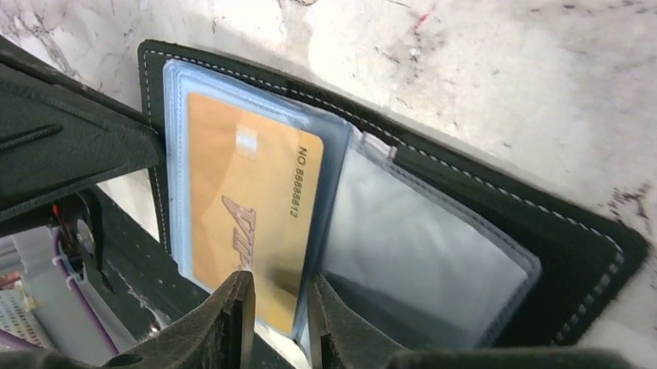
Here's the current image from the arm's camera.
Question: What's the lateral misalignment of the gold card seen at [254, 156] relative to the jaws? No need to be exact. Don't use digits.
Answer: eight millimetres left

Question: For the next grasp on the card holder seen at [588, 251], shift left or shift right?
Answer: right

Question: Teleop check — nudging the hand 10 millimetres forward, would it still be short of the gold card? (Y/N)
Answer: Y

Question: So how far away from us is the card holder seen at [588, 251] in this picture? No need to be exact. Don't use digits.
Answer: eighty-eight millimetres

